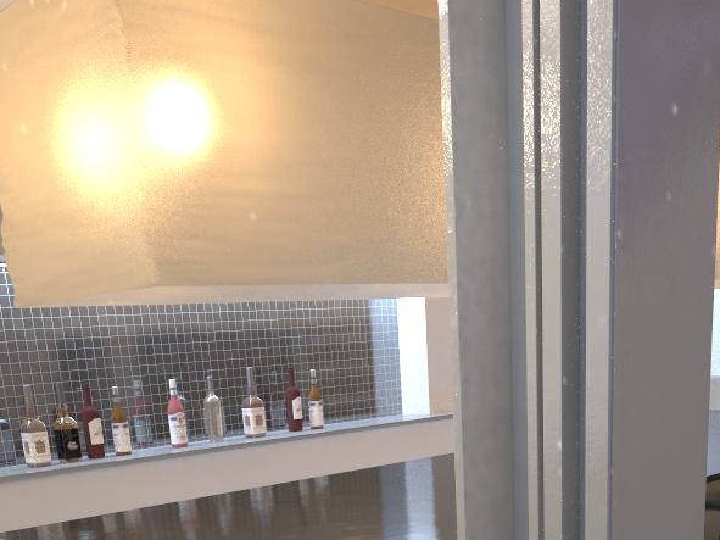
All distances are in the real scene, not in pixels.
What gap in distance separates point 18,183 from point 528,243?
1179 mm

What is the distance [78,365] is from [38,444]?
292 mm

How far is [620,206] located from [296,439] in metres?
2.19

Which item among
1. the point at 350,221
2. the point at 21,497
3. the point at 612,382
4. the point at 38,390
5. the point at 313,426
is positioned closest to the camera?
the point at 612,382

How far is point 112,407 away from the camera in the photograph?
2.74 meters

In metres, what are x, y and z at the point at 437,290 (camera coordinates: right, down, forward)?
(0.19, 0.05, 2.60)

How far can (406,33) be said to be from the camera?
1.93 metres

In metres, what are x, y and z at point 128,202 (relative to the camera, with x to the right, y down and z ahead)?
(-0.32, -0.08, 1.55)

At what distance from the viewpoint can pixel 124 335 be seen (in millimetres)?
2798

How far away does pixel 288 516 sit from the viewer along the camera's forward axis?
5.78ft

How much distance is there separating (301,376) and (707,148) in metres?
2.41

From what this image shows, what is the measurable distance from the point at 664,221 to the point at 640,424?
0.49 ft

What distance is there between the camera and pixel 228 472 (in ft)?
8.91

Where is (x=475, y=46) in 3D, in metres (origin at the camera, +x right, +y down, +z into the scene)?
(0.09, -0.16, 0.92)

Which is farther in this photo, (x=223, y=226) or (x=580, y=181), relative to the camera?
(x=223, y=226)

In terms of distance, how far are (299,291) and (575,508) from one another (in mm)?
1522

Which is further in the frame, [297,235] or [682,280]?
[297,235]

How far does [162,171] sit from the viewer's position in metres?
1.57

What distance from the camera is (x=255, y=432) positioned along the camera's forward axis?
114 inches

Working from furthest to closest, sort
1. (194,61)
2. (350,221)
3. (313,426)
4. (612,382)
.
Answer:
(313,426)
(350,221)
(194,61)
(612,382)

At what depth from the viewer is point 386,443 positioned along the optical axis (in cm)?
314

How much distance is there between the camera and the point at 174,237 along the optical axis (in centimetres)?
157

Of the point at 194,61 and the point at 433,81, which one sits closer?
the point at 194,61
